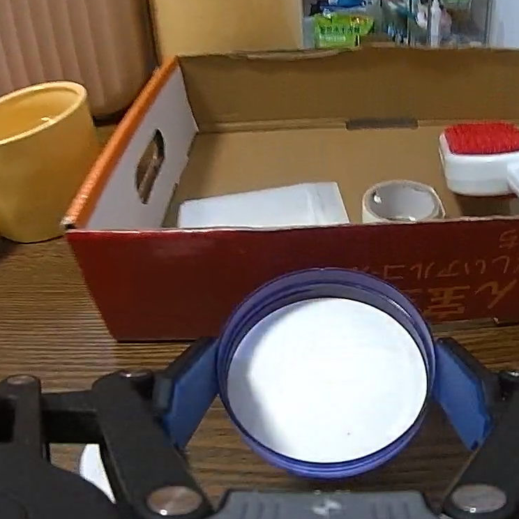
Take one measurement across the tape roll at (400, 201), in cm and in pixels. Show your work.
Actual size ≈ 4.5 cm
Edges: (361, 202), (441, 200)
Apparent size = √((441 - 361)² + (202 - 200)²) = 80 px
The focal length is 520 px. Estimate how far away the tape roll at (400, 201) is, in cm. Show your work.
Distance = focal length × actual size / apparent size = 520 × 4.5 / 80 = 29.2 cm
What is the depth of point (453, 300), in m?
0.227
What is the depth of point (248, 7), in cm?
40.4
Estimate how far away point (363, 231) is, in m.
0.198
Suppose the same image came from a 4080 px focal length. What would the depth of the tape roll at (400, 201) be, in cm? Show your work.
Distance = focal length × actual size / apparent size = 4080 × 4.5 / 80 = 229.5 cm
